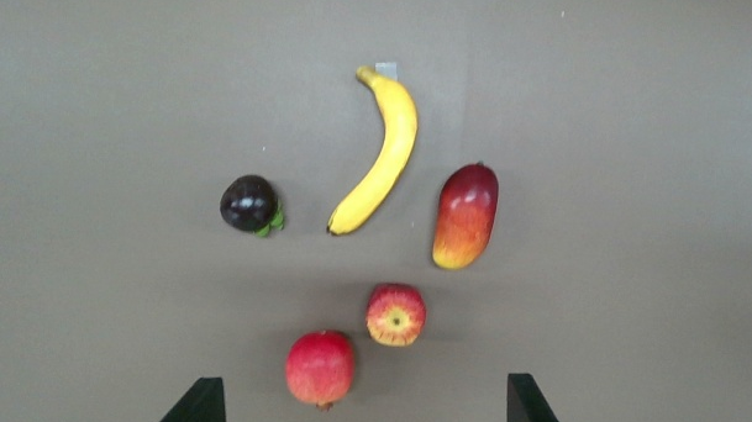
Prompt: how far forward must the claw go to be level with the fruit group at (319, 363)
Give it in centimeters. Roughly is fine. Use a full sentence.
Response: The forward distance from the fingertips along the tool axis to the fruit group at (319, 363) is 33 centimeters.

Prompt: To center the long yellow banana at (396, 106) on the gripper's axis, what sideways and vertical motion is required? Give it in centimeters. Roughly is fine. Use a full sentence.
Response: The alignment correction needed for the long yellow banana at (396, 106) in the gripper's own frame is 1 centimeter to the right and 14 centimeters up.

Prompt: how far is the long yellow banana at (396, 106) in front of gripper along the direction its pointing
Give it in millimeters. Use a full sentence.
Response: The long yellow banana at (396, 106) lies ahead of the gripper tips, along the gripper axis, by 370 millimeters.

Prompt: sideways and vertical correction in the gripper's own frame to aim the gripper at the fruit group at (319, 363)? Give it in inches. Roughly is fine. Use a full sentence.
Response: Aligning the claw with the fruit group at (319, 363) in the tool frame takes 3 inches to the left and 5 inches down.

